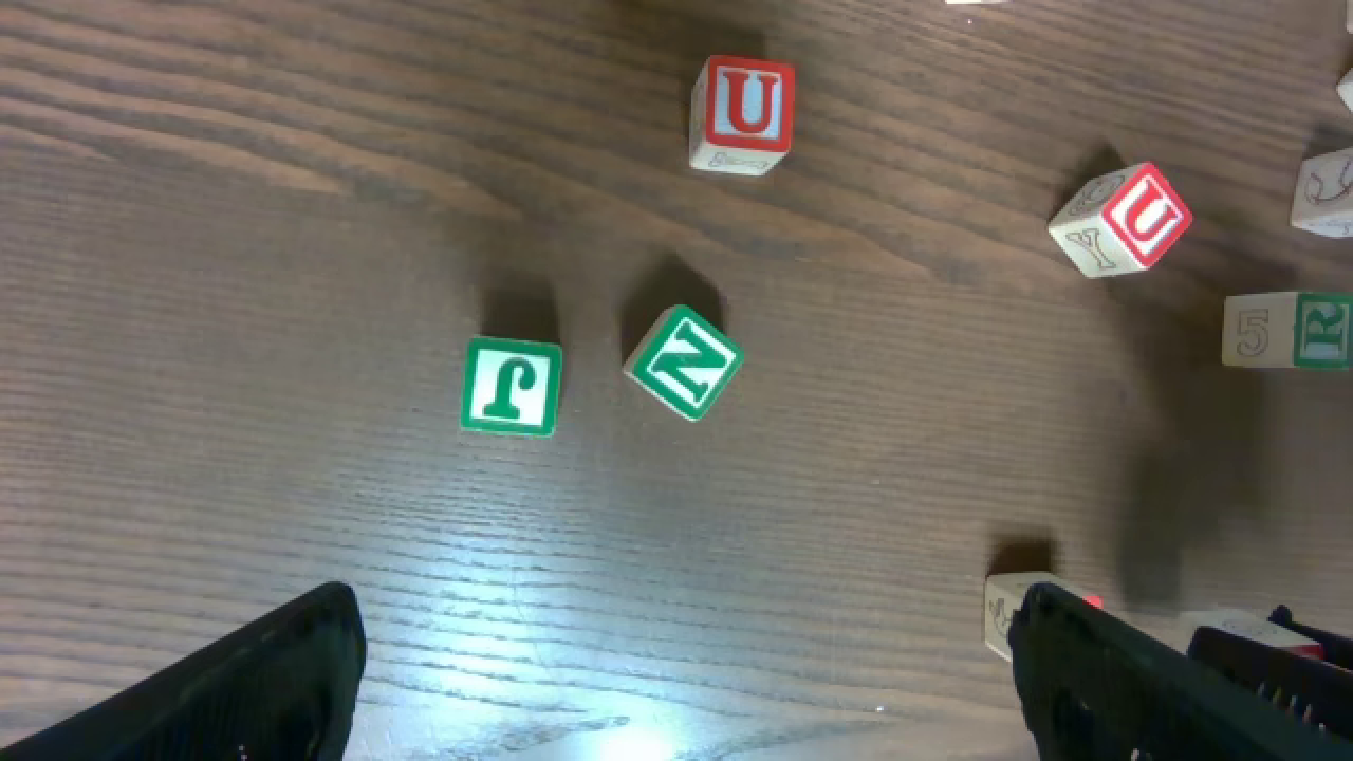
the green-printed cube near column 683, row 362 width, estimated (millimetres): 30
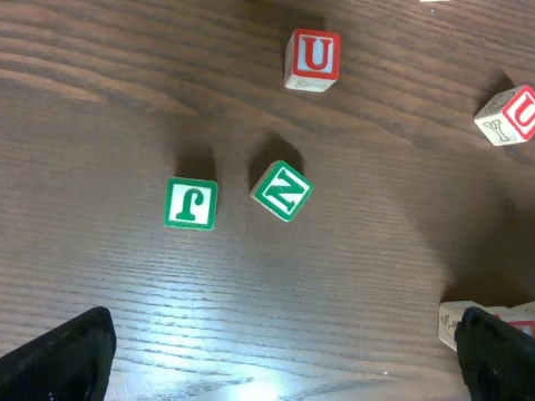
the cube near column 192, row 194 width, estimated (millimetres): 29
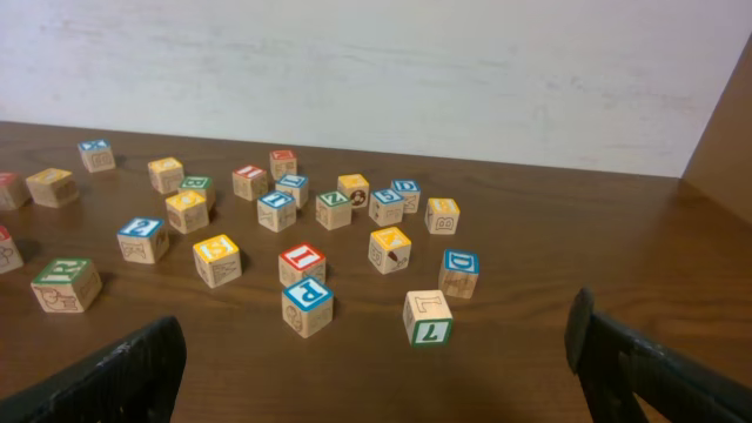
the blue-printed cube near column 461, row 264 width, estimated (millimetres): 34
